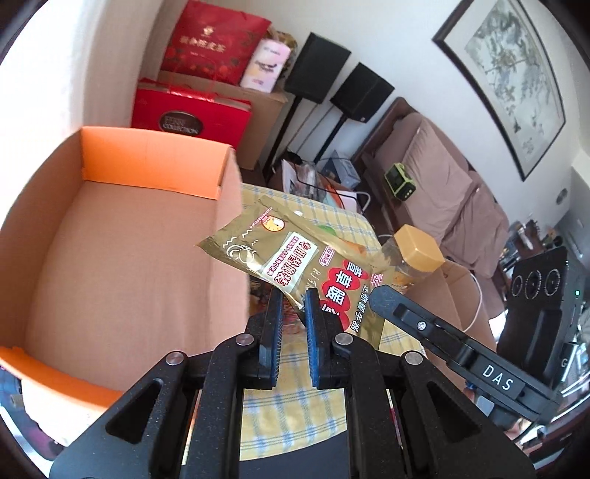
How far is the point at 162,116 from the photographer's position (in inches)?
15.97

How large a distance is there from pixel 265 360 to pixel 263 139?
69.0 centimetres

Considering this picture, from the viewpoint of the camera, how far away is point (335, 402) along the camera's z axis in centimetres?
21.9

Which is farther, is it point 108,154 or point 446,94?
point 446,94

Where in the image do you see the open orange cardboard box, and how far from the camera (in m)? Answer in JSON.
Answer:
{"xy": [121, 251], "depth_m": 0.209}

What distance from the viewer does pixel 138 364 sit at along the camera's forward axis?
15.2 centimetres

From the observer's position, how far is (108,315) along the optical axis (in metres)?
0.164

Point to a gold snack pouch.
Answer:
[295,258]

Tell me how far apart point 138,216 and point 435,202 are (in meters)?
0.936

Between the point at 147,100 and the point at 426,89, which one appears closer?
the point at 147,100

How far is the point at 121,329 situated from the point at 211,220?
0.182 m

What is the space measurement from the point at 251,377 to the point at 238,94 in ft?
2.056

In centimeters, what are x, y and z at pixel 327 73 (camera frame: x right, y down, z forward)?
(11.1, -53.5, 57.3)

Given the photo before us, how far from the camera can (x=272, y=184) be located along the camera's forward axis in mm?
720

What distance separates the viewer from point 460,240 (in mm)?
807

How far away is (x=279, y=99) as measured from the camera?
55.6 centimetres

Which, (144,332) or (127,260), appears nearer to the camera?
(144,332)

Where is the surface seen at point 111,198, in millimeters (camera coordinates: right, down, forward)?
(-249, -60, 235)

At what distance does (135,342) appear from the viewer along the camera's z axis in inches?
6.43
